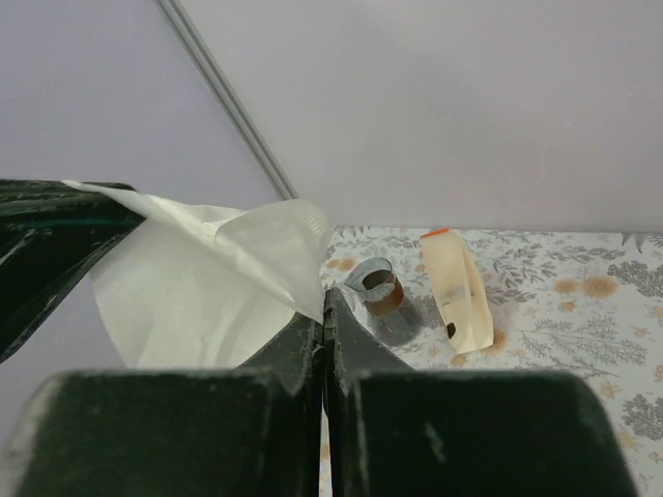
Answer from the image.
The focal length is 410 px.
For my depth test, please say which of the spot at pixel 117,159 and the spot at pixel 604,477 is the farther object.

The spot at pixel 117,159.

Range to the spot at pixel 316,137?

~83.2 cm.

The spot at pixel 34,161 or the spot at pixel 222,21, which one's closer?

The spot at pixel 34,161.

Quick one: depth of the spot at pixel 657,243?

~58.8 cm.

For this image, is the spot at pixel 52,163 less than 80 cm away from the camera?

Yes.

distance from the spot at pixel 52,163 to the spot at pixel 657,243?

~92.5 cm.

